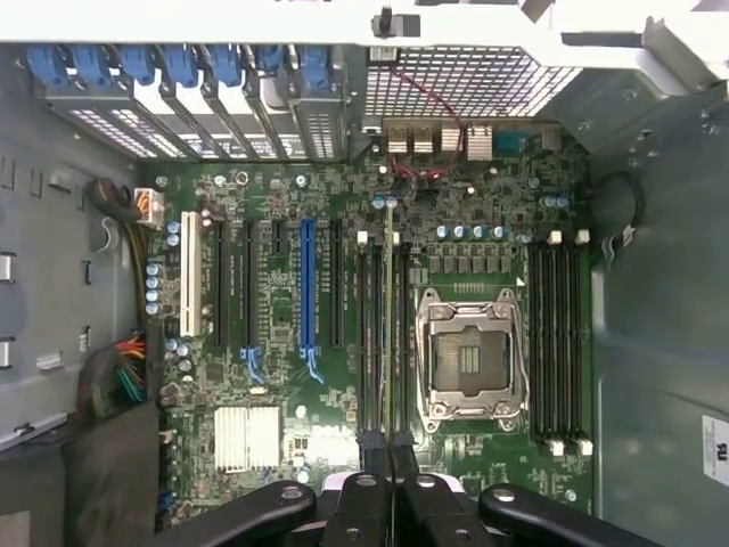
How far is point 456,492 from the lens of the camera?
0.10 m

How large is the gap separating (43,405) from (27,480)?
0.04 m

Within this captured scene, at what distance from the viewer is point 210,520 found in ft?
0.26

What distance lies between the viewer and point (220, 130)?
0.26 meters

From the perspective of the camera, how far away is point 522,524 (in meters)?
0.09

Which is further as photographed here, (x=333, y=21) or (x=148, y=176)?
(x=148, y=176)

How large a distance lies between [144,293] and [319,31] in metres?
0.23

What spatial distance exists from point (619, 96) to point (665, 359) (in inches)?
5.69

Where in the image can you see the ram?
(390, 320)

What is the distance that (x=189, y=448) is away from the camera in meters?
0.32

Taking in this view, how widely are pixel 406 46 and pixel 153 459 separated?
0.916 feet

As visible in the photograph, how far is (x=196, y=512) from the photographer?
31.7cm

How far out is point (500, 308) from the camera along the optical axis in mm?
321

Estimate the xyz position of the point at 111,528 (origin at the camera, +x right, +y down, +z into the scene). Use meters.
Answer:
(-0.134, 0.132, 0.235)

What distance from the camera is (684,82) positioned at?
196 mm

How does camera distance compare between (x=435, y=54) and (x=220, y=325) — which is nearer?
(x=435, y=54)

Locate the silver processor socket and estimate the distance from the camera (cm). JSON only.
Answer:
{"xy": [469, 359], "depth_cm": 32.1}

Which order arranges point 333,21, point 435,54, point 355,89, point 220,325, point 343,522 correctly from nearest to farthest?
point 343,522
point 333,21
point 435,54
point 355,89
point 220,325

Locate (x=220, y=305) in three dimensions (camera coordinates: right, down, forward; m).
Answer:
(-0.100, 0.019, 0.314)
